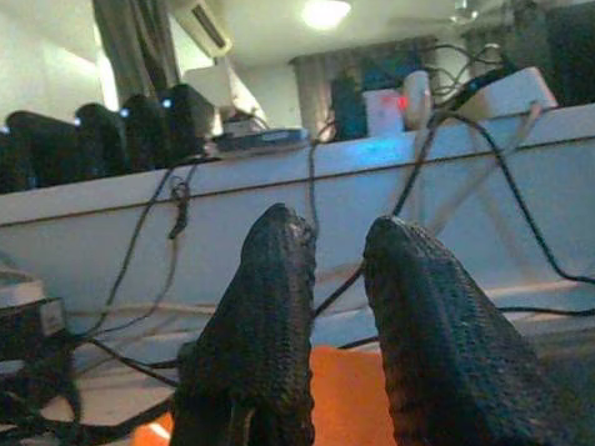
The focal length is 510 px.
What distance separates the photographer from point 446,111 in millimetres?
581

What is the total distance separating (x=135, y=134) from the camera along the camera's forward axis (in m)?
0.663

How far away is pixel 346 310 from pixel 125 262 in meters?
0.274

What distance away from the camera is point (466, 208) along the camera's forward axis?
0.593 metres

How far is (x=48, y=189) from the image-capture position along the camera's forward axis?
1.994 feet

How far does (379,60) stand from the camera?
0.635 m

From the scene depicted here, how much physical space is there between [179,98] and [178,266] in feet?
0.710

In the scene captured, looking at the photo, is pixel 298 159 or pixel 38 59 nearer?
pixel 298 159

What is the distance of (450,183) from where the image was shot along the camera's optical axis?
0.586 meters

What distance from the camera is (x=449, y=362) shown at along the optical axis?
6.2 cm

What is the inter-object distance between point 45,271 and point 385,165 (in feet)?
1.441

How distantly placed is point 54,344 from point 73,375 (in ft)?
0.171

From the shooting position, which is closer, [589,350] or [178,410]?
[178,410]

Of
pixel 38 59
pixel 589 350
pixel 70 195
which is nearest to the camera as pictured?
pixel 589 350

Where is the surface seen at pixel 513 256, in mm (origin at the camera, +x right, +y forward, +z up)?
(254, 593, -40)

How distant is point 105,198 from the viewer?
23.73 inches

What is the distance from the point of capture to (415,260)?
78mm

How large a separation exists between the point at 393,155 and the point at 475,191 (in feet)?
0.359

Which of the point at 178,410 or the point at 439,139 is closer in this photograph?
the point at 178,410

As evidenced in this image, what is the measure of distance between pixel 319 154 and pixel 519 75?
23.6 cm

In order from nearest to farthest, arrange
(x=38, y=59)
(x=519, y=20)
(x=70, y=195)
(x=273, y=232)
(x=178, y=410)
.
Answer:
1. (x=178, y=410)
2. (x=273, y=232)
3. (x=70, y=195)
4. (x=519, y=20)
5. (x=38, y=59)

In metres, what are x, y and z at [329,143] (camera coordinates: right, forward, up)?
(0.038, 0.594, 0.095)

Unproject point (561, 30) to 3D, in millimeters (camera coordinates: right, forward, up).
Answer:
(357, 663, 260)
